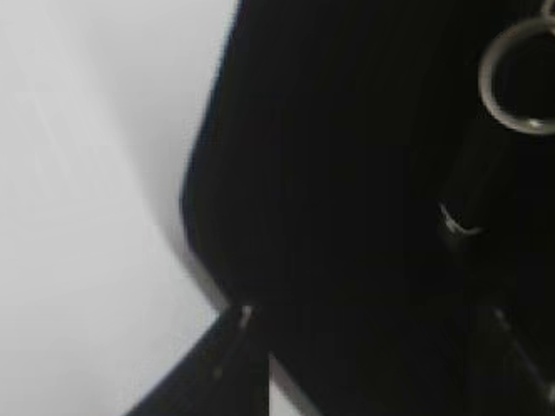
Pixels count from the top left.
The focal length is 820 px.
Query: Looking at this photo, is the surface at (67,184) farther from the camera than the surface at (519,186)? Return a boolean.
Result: True
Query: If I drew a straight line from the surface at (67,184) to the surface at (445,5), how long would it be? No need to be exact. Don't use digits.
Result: Fourteen centimetres
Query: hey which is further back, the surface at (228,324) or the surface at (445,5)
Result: The surface at (445,5)
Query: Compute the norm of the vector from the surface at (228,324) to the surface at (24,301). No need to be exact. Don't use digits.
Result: Twelve centimetres
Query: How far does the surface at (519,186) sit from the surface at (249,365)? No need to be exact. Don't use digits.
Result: Seven centimetres
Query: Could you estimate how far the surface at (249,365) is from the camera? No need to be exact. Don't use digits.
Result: Ten centimetres
